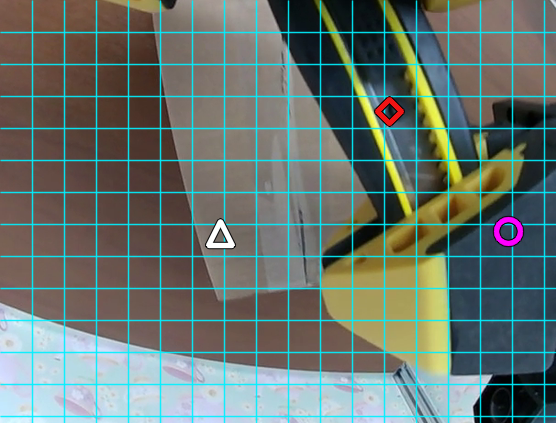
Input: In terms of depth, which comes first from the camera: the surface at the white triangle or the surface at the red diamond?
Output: surface at the red diamond
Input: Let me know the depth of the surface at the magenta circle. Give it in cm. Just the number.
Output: 6.7
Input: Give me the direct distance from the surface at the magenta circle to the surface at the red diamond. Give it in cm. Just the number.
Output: 4.0
